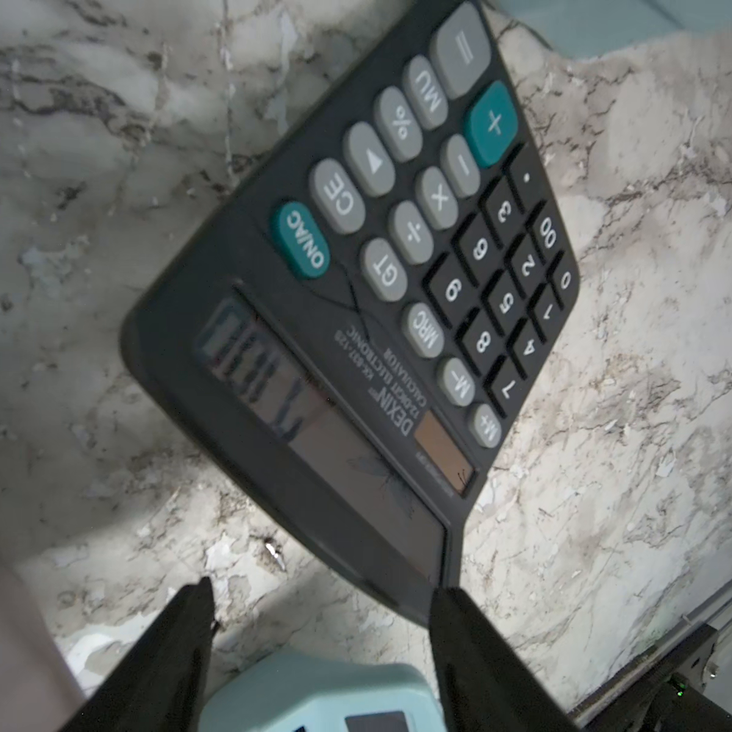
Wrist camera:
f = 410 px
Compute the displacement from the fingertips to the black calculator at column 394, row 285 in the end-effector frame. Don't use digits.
Two centimetres to the right, six centimetres up, four centimetres forward.
